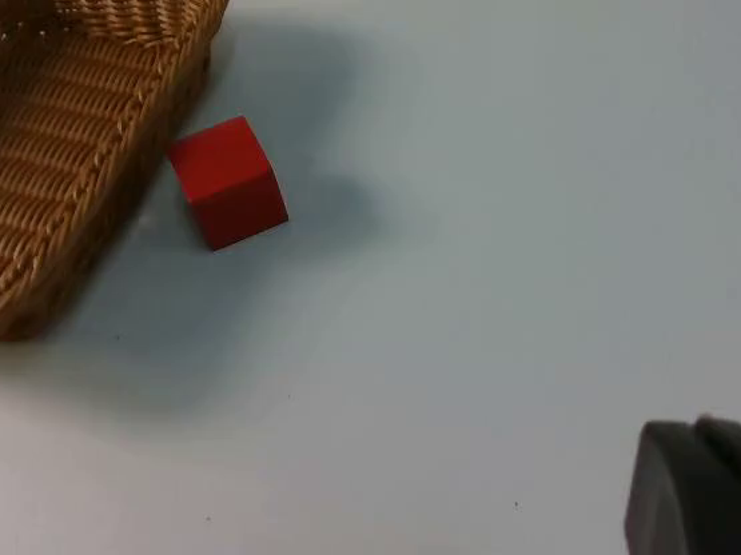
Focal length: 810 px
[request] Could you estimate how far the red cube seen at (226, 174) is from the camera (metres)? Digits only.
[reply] 0.449
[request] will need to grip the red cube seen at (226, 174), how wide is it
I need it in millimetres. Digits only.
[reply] 48
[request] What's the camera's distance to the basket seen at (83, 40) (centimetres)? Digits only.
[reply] 58.5
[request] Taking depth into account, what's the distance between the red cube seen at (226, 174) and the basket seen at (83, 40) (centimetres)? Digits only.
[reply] 21.6
